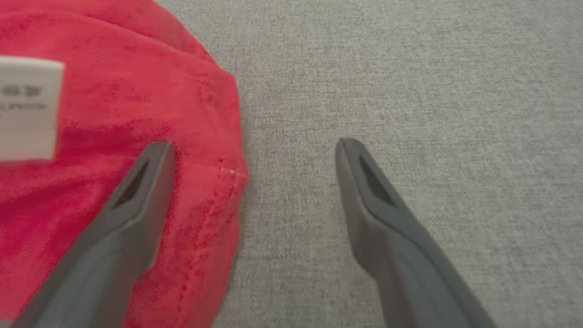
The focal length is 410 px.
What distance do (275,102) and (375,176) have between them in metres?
0.073

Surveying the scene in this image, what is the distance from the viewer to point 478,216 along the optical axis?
0.411 feet

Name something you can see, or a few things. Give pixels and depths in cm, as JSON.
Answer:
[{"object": "garment", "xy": [110, 62], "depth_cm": 10.6}]

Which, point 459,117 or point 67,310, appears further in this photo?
point 459,117

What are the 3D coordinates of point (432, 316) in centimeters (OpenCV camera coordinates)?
(2.3, 2.5, 6.9)

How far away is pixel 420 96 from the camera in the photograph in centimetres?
15.7

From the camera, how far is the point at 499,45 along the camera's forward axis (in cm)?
17.4

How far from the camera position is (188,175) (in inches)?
4.26

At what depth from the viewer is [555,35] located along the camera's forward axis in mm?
178

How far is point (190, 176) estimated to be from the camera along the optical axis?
0.354 feet

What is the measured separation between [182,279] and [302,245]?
38 mm

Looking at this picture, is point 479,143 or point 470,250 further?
point 479,143

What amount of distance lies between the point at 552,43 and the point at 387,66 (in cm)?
7.2

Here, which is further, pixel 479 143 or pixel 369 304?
pixel 479 143

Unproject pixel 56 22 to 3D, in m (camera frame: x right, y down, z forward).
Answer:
(-0.063, -0.038, 0.103)

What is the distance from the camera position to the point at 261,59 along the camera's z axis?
17.7cm

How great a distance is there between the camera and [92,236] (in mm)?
76

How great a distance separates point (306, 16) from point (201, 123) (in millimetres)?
109
